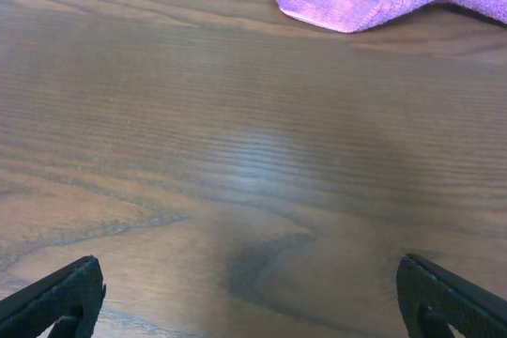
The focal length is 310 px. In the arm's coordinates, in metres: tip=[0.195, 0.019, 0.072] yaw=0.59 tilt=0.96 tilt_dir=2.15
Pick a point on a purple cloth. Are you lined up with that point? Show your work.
Purple cloth: at (345, 15)
Going straight down, the gripper lands at: (240, 308)
Error right in the picture ≈ 0.090 m
Error up in the picture ≈ 0.243 m
Picture right, in the arm's axes = (cos(yaw), sin(yaw)) = (cos(0.59), sin(0.59)) = (0.831, 0.556)
Picture up, in the arm's axes = (-sin(yaw), cos(yaw)) = (-0.556, 0.831)
Move = error right × picture right + error up × picture up = 0.090 × (0.831, 0.556) + 0.243 × (-0.556, 0.831) = (-0.060, 0.252) m
New position = tip + move = (0.195, 0.019) + (-0.060, 0.252) = (0.135, 0.271) m
Distance to move = √((-0.060)² + 0.252²) = 0.259 m
Lined up (within 0.02 m)? 0.259 ≥ 0.02, so no
